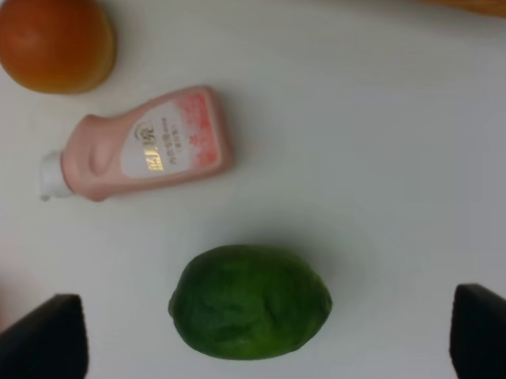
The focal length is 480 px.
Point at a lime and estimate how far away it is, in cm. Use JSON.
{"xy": [249, 301], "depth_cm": 24.2}
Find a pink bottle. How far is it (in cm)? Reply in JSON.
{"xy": [146, 146], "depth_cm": 27.8}
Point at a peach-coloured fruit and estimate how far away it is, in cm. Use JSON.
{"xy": [56, 39], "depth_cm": 26.8}
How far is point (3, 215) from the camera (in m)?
0.312
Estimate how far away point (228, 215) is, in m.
0.302
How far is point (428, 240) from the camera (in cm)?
29.4
